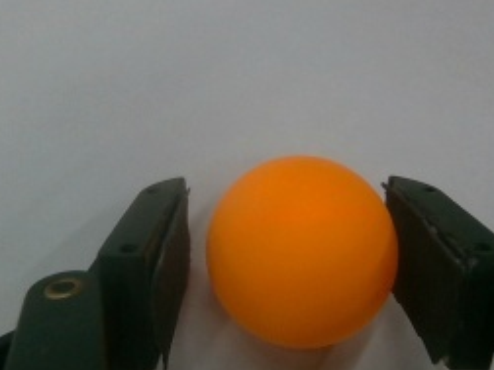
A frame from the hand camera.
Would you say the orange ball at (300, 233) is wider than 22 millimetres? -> yes
